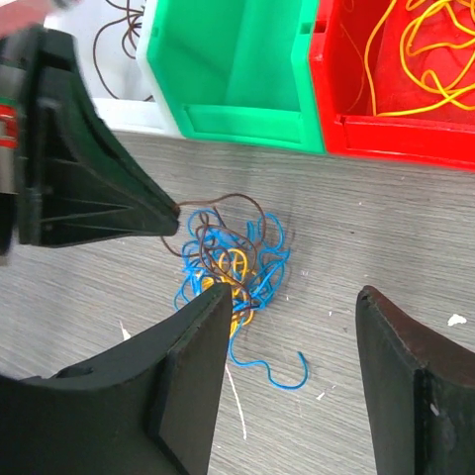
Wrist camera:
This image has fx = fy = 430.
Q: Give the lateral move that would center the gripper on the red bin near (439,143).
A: 8.0 centimeters right
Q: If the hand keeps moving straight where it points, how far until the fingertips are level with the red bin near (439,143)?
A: 10.9 centimeters
